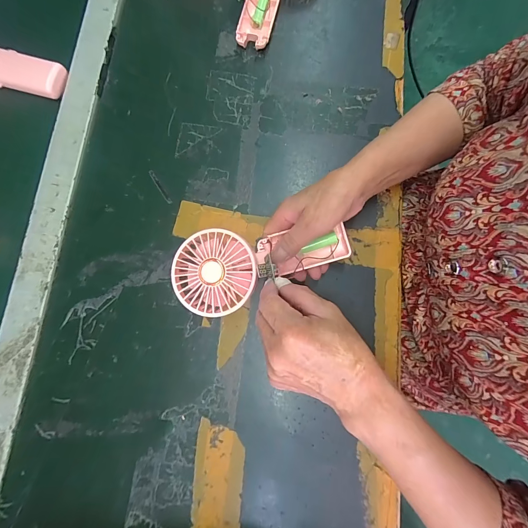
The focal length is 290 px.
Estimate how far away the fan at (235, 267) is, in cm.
30.8
